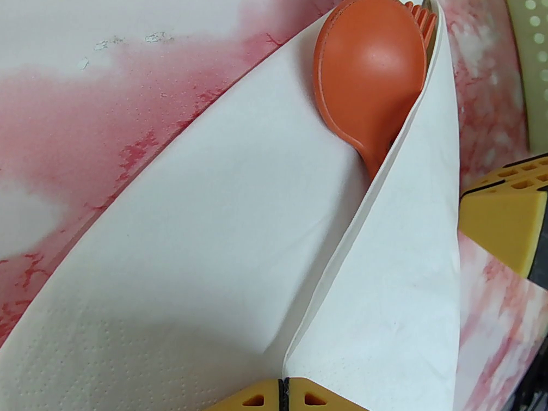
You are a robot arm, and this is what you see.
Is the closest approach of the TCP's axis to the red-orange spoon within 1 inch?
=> No.
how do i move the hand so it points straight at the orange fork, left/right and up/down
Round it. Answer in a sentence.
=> That's 2 inches to the right and 4 inches up.
